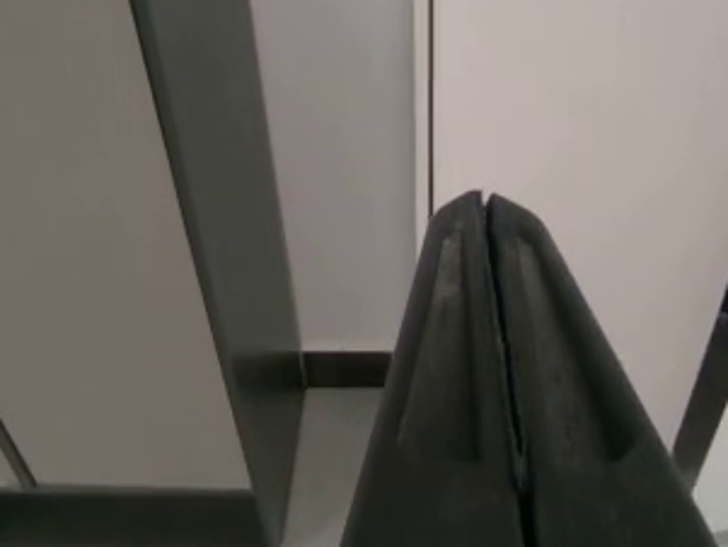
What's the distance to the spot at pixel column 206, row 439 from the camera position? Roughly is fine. around 87 cm
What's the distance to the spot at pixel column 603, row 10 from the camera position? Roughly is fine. around 52 cm
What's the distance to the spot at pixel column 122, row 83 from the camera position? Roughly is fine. around 59 cm
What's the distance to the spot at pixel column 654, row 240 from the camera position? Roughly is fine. around 65 cm
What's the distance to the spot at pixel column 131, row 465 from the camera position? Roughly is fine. around 92 cm
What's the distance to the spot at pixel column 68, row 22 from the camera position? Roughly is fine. around 56 cm
